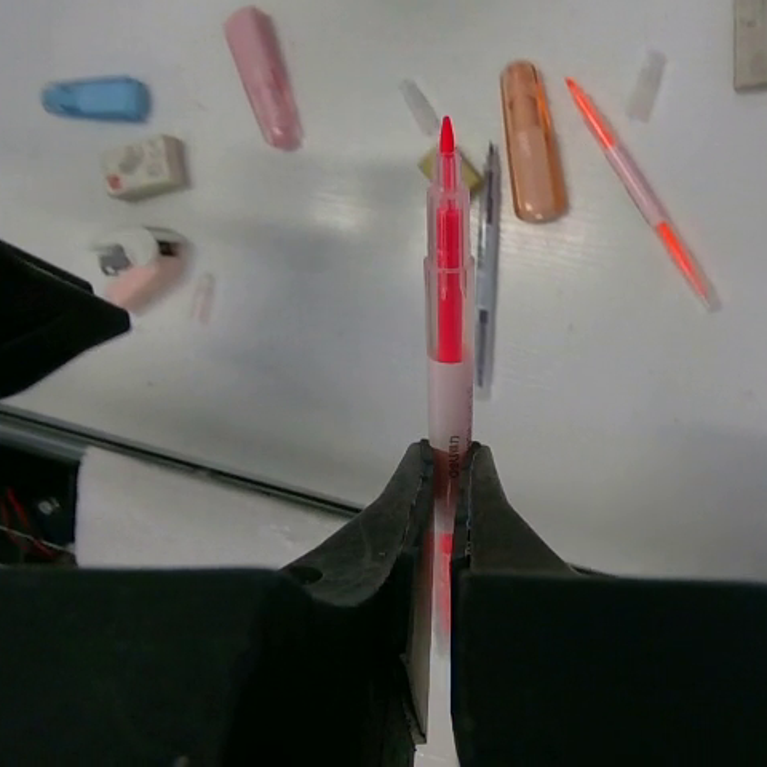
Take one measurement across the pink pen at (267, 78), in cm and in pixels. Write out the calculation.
Physical span: about 2.8 cm
Endpoints: (243, 85), (286, 73)
Span in the image = sqrt((286 - 243)^2 + (85 - 73)^2) = 45 px
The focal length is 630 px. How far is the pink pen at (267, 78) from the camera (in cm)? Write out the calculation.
Distance from the camera = focal length * physical span / span in the image = 630 * 2.8 / 45 = 39.2 cm
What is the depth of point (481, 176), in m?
0.36
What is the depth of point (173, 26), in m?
0.41
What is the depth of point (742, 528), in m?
0.34
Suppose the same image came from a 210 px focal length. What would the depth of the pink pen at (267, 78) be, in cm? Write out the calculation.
Distance from the camera = focal length * physical span / span in the image = 210 * 2.8 / 45 = 13.1 cm
